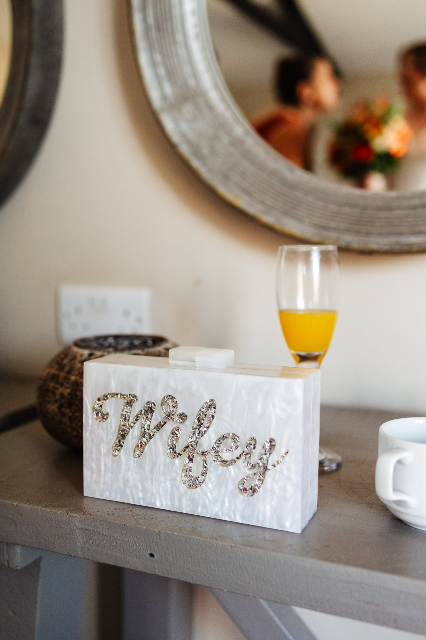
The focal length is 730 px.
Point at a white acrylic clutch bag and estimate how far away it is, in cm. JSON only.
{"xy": [204, 436], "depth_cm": 62.3}
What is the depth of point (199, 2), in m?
0.889
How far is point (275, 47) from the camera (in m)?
0.867
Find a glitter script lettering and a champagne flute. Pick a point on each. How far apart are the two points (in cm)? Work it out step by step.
Glitter script lettering: at (192, 443), depth ≈ 62.7 cm
Champagne flute: at (309, 308), depth ≈ 75.4 cm
Offset across the image ≈ 16.7 cm
Depth offset = 75.4 - 62.7 = 12.7 cm
Distance = √(offset across the image² + depth offset²) = √(16.7² + 12.7²) = 21.0 cm
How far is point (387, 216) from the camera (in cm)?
84.1
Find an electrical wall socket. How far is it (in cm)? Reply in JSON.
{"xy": [101, 311], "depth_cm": 101.1}
